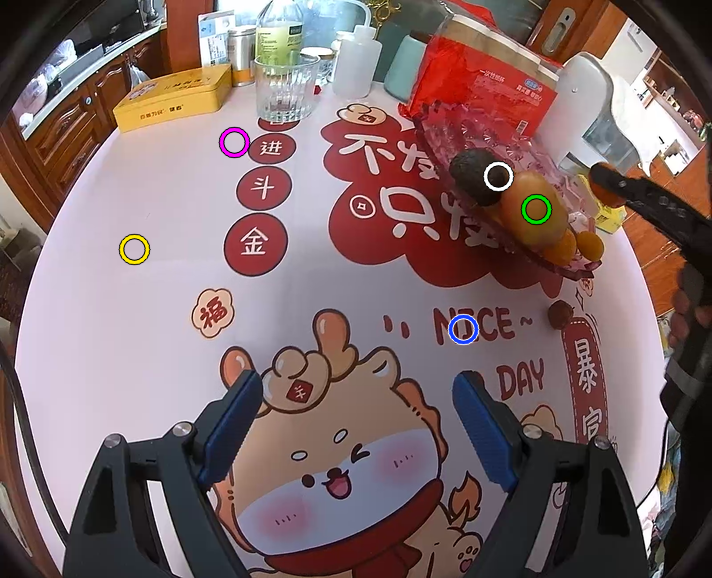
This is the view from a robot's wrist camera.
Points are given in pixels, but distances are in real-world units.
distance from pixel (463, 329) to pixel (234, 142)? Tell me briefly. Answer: Around 0.320 metres, point to point.
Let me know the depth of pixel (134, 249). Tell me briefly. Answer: About 0.189 metres.
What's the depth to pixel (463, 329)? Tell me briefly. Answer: Depth: 0.224 metres.
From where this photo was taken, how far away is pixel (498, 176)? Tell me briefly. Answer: 0.194 metres from the camera.
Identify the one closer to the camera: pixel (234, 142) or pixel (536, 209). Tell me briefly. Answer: It looks like pixel (536, 209) is nearer.
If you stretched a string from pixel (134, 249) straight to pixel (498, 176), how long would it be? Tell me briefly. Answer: Around 0.332 metres, point to point.
